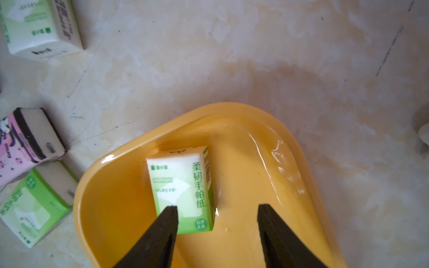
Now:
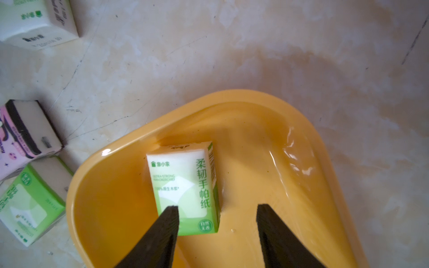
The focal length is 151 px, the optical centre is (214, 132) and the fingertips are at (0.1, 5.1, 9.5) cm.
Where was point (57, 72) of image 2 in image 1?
[61, 81]
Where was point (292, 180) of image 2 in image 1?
[280, 182]
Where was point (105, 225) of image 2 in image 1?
[107, 225]
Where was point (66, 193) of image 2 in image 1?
[71, 195]
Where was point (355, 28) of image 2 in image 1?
[334, 45]
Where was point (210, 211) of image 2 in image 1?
[205, 210]
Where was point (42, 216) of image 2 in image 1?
[45, 217]
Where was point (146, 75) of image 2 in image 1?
[146, 85]
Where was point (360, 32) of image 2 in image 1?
[338, 48]
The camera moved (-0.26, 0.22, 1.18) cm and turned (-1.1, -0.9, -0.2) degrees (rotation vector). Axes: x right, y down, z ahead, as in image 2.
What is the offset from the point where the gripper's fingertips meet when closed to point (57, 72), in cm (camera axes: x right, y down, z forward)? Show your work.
Match in image 1: (61, 81)
Lens distortion: small
With the camera's turn undone = (61, 81) rotated by (1.1, 0.9, 0.2) degrees = (65, 78)
Parallax in x = 65 − 57 = 8 px, too small to triangulate
Depth ≈ 15.2 cm
Right of the camera ≈ -16.0 cm
Down from the camera ≈ -5.7 cm
Offset = (right, down, depth) − fingertips = (-16.0, -5.7, 15.2) − (0.1, 5.1, 9.5) = (-16.1, -10.8, 5.7) cm
Would the fingertips close on that exact spot? no
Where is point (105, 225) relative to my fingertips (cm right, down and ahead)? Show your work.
Match in image 1: (107, 225)
Lens distortion: small
With the camera's turn undone = (107, 225) rotated by (1.1, 0.9, 0.2) degrees = (111, 220)
Parallax in x = 111 − 105 = 6 px, too small to triangulate
Depth ≈ 12.0 cm
Right of the camera ≈ -8.8 cm
Down from the camera ≈ 7.0 cm
Offset = (right, down, depth) − fingertips = (-8.8, 7.0, 12.0) − (0.1, 5.1, 9.5) = (-8.9, 1.9, 2.5) cm
Would the fingertips close on that exact spot? no
